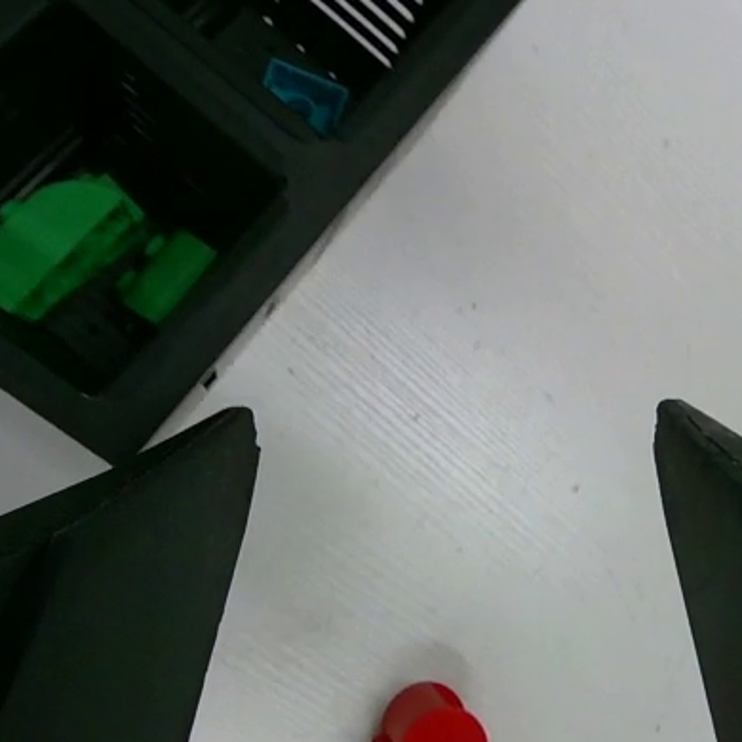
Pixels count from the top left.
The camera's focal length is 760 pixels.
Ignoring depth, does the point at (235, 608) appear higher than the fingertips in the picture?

No.

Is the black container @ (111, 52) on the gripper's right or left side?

Left.

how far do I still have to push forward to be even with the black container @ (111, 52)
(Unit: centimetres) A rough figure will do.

11 centimetres.

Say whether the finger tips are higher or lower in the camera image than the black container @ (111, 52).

Lower.

